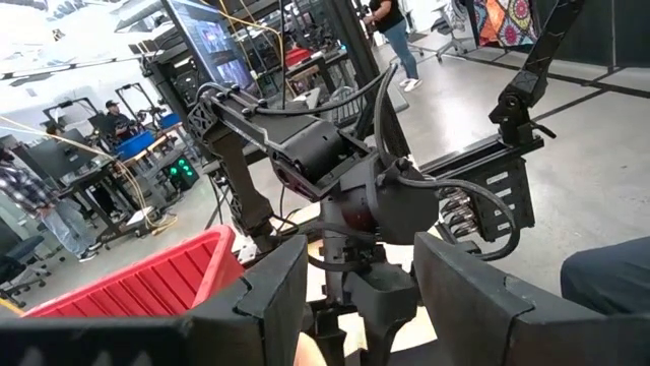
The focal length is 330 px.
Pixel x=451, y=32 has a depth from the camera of 4.70 m.
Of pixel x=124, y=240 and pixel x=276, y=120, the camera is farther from pixel x=124, y=240.
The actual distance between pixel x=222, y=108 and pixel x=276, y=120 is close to 0.09 m.
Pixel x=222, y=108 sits 0.42 m from the camera.
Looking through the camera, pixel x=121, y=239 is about 4.33 m away.
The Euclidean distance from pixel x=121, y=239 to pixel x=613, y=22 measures 5.55 m.
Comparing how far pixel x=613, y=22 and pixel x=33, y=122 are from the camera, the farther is pixel x=33, y=122.
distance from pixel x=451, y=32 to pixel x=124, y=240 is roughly 5.32 m
